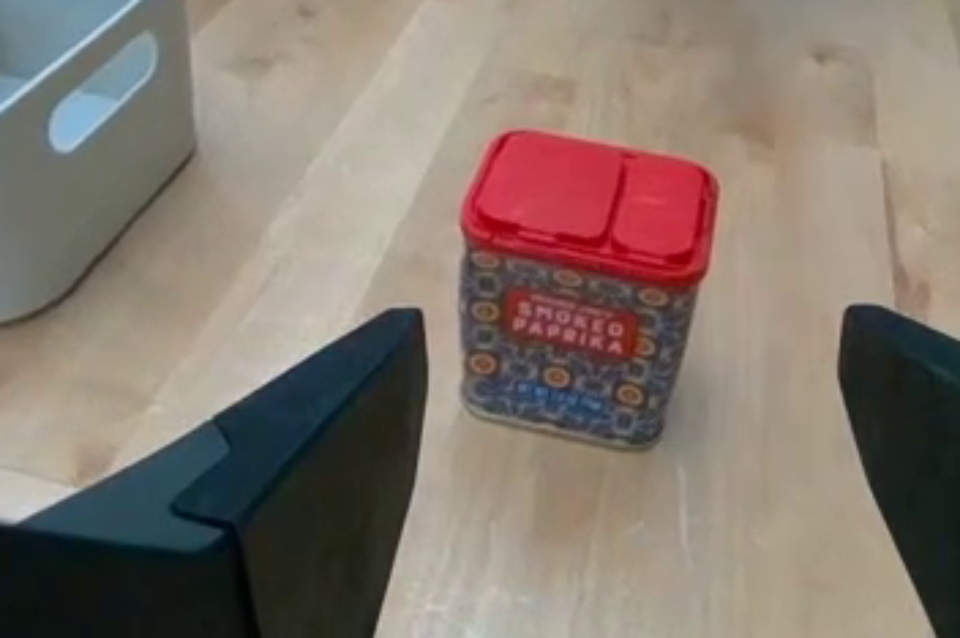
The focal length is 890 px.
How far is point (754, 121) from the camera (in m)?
0.406
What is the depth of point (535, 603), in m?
0.233
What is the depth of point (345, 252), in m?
0.326
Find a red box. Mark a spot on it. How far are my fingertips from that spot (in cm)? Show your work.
Where the fingertips would meet: at (624, 356), depth: about 11.0 cm
Red box: at (590, 282), depth: about 22.8 cm
Forward = object depth - fingertip depth = 22.8 - 11.0 = 11.8 cm
Right of the fingertips: about 0.2 cm
Down from the fingertips: about 0.2 cm
Distance = sqrt(forward^2 + right^2 + down^2) = sqrt(11.8^2 + 0.2^2 + 0.2^2) = 11.8 cm
